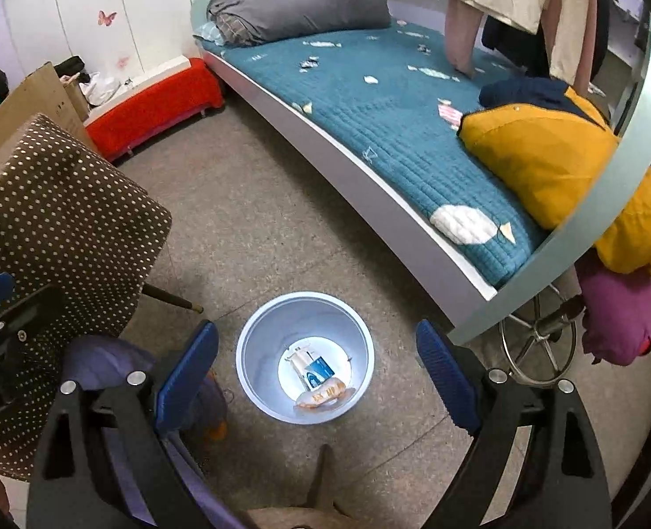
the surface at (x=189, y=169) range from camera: 109.5 cm.
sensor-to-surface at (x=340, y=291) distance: 79.1 cm.
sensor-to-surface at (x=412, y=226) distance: 42.9 cm.
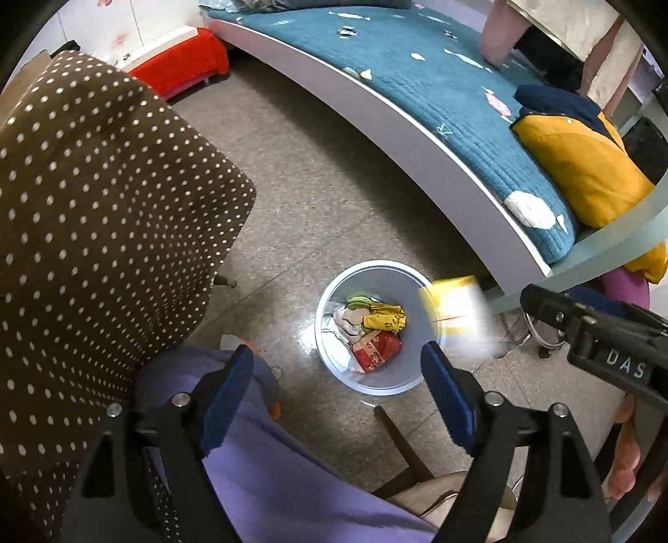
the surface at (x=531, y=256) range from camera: 35.0 cm.
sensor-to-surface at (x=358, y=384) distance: 41.1 cm.
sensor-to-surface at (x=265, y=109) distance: 92.1 cm.
